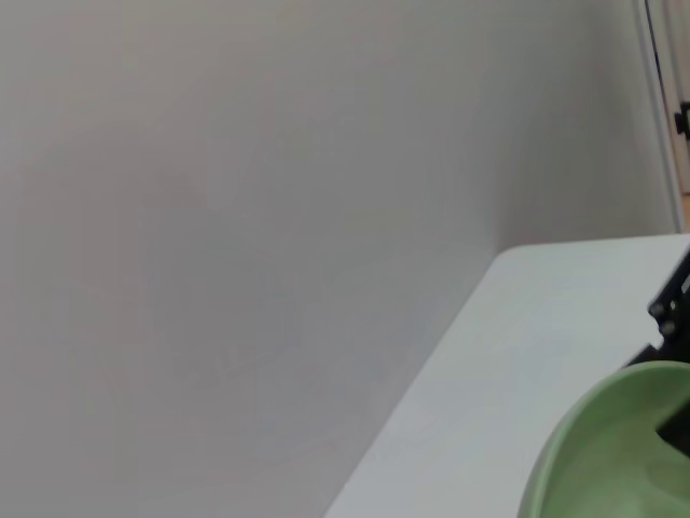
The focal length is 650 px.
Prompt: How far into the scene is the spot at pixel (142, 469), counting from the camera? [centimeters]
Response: 42.7 cm.

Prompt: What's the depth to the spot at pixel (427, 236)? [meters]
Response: 0.696 m.

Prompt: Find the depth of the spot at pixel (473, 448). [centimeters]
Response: 55.8 cm.

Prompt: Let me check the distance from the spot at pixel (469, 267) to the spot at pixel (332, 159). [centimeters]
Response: 26.0 cm.

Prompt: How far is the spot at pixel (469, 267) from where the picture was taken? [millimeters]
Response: 762 mm.

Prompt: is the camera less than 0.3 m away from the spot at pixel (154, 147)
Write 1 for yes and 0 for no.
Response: 0

